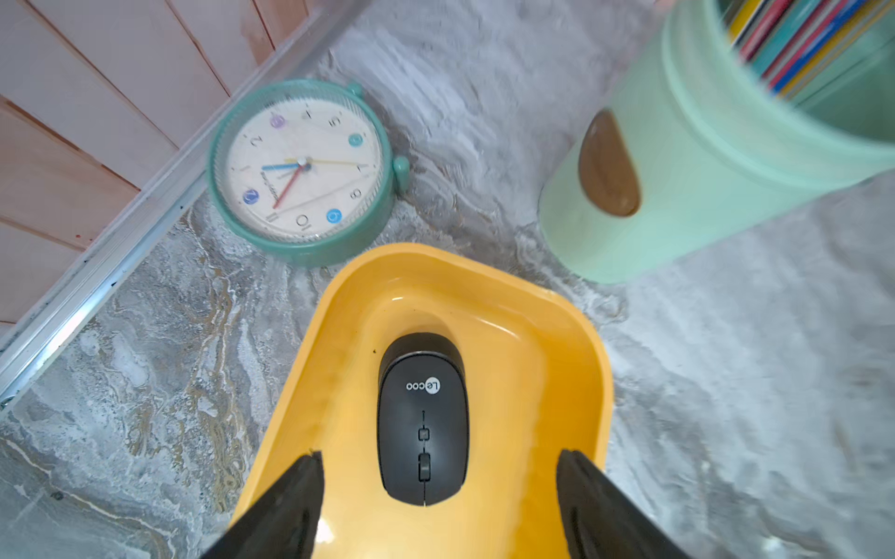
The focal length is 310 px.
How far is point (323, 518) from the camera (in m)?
0.204
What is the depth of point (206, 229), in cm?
24.0
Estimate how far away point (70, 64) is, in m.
0.209
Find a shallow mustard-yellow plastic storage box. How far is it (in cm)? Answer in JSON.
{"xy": [539, 377], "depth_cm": 23.2}
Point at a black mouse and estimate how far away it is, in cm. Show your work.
Location: (424, 404)
Endpoints: (377, 419), (468, 419)
Apparent size = 468 - 377 = 91 px
Real size: about 5.7 cm
Distance = focal length * real size / apparent size = 310 * 5.7 / 91 = 19.4 cm
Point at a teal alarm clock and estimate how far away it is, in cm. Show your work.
Location: (306, 177)
Endpoints: (227, 223), (381, 124)
Apparent size = sqrt((381 - 227)^2 + (223 - 124)^2) = 183 px
Real size: about 12.3 cm
Distance = focal length * real size / apparent size = 310 * 12.3 / 183 = 20.8 cm
